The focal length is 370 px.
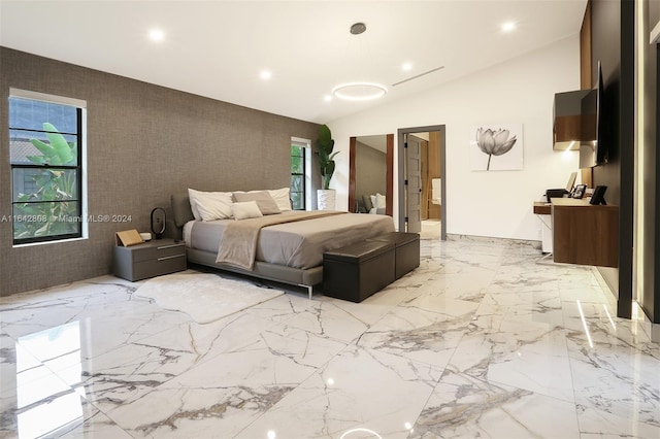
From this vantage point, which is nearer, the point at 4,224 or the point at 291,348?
the point at 291,348

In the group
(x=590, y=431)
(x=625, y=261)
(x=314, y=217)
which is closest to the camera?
(x=590, y=431)

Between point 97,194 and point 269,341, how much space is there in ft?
10.3

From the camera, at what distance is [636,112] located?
3.13 meters

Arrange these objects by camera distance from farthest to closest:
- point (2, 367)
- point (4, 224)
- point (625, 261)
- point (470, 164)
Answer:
1. point (470, 164)
2. point (4, 224)
3. point (625, 261)
4. point (2, 367)

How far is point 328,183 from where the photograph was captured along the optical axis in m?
8.02

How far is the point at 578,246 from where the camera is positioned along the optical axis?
3.13m

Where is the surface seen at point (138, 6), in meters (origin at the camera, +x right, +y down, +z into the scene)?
(-1.73, -1.92, 3.31)

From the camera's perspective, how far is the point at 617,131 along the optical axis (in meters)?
3.08

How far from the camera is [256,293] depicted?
3725 millimetres

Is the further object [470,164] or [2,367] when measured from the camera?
[470,164]

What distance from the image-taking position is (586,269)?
4652 mm

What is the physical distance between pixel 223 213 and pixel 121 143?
4.91 ft

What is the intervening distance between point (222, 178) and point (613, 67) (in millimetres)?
5075

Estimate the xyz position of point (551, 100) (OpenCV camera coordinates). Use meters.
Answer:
(3.57, -1.92, 5.90)

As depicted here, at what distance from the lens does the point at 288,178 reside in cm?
729

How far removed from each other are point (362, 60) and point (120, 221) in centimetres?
392

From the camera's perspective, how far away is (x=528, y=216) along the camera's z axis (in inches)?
242

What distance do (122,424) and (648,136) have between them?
3.95m

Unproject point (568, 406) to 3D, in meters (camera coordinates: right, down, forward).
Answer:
(1.16, 0.91, 1.78)

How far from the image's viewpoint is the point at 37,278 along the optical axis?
12.7 ft

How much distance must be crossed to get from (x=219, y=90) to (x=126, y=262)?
2807 millimetres

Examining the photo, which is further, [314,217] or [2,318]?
[314,217]
